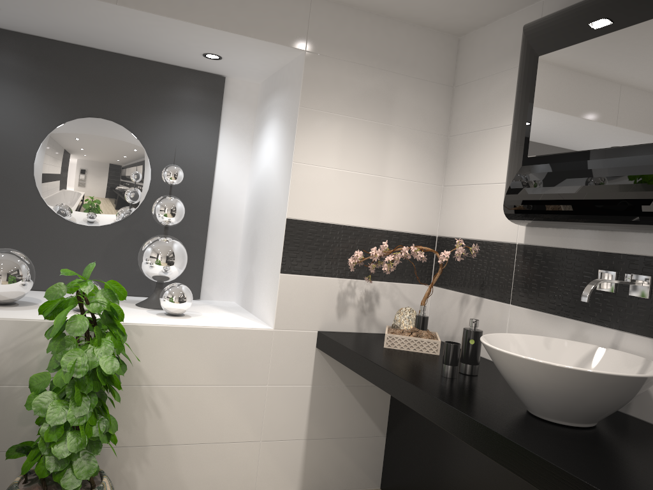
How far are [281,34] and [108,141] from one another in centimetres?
121

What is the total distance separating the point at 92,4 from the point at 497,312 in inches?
91.0

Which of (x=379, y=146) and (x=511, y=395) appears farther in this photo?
(x=379, y=146)

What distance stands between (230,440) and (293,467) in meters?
0.38

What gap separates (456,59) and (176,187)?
179 centimetres

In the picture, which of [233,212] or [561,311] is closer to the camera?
[561,311]

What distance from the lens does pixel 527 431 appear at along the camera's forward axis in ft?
5.43

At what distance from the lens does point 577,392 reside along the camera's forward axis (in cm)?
163

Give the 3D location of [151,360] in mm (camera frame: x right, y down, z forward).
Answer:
(-804, 614, 2597)

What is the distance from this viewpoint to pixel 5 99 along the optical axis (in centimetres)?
305

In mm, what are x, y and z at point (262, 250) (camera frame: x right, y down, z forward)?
(-356, 133, 3143)

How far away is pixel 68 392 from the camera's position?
2.15m

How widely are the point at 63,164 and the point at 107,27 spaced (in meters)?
0.81

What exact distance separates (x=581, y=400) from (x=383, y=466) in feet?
5.54

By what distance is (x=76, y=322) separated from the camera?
2137mm

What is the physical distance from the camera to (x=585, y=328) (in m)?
2.18

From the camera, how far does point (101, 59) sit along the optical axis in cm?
322

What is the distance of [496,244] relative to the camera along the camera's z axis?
270cm

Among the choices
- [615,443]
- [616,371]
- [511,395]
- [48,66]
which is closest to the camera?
[615,443]

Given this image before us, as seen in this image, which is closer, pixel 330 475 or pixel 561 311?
pixel 561 311

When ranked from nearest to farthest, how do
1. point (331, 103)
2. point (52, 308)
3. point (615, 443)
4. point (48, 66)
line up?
1. point (615, 443)
2. point (52, 308)
3. point (331, 103)
4. point (48, 66)

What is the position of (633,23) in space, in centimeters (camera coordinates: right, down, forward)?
(99, -65, 182)

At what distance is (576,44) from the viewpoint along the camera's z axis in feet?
6.66
